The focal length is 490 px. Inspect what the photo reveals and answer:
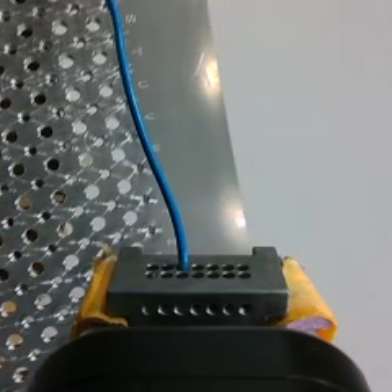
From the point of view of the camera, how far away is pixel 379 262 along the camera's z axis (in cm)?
35.3

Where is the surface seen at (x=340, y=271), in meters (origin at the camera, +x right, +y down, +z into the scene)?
(0.102, 0.053, 0.346)

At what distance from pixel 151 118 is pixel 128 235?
74 mm

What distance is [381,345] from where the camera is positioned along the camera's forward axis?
35.3 centimetres

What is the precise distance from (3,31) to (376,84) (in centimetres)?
24.9

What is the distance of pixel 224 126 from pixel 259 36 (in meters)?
0.071

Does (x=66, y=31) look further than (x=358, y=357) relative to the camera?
No

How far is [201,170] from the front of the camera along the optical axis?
1.020 feet

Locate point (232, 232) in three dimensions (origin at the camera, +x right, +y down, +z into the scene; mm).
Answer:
(24, 24, 314)

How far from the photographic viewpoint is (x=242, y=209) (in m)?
0.317

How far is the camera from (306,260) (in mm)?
341

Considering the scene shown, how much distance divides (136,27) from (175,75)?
38mm

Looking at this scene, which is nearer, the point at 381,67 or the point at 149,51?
the point at 149,51

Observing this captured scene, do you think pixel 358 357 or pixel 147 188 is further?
pixel 358 357

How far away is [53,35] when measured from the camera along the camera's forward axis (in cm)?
29.5

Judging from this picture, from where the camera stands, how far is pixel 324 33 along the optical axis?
1.138 feet

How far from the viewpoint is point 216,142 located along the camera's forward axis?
1.028 feet
